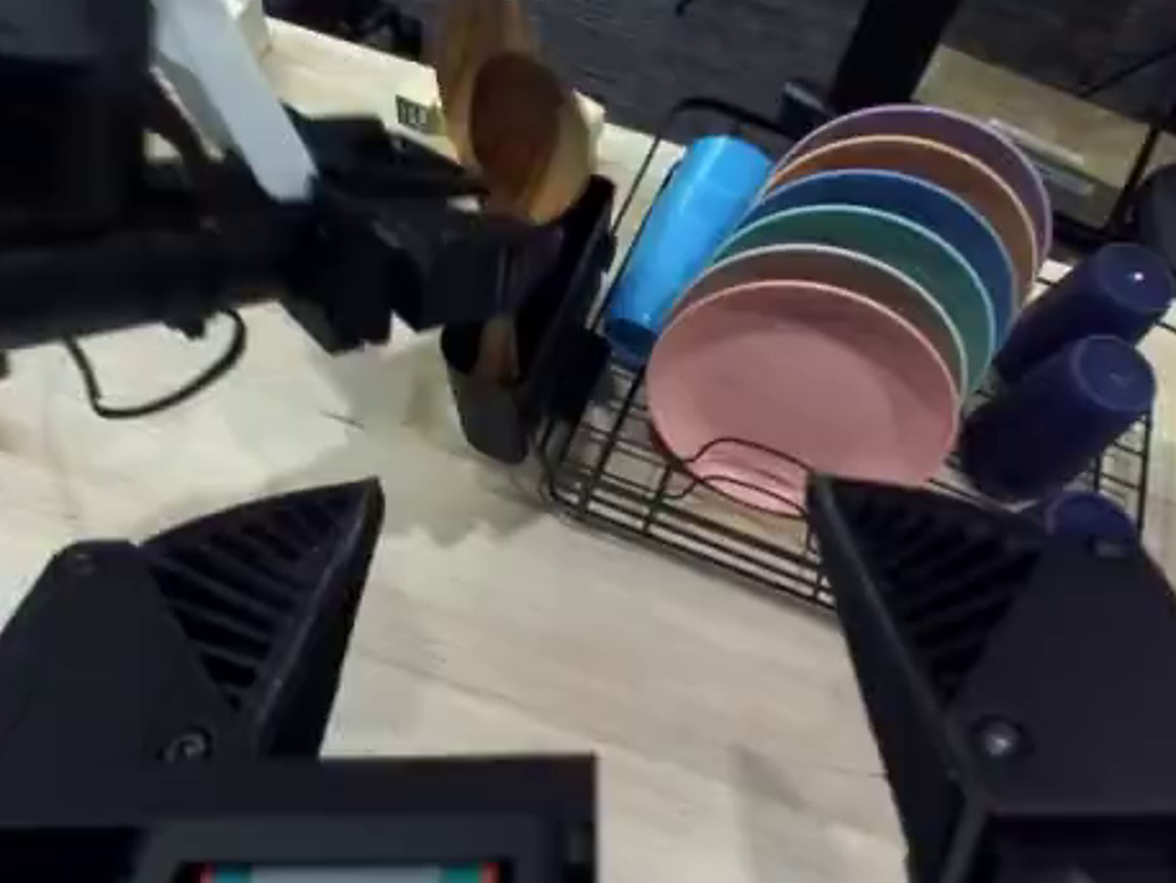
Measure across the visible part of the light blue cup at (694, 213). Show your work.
Actual span ≈ 16.0 cm
Endpoints: (612, 342), (741, 141)
Span in pixels = sqrt((741 - 612)^2 + (342 - 141)^2) = 239 px
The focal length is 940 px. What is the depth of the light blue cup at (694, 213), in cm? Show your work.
Distance = focal length * actual span / span in pixels = 940 * 16.0 / 239 = 62.9 cm
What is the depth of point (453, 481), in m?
0.589
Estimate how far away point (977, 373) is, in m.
0.538
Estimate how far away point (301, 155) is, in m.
0.332
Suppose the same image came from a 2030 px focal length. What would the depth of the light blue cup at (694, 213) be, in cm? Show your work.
Distance = focal length * actual span / span in pixels = 2030 * 16.0 / 239 = 135.9 cm
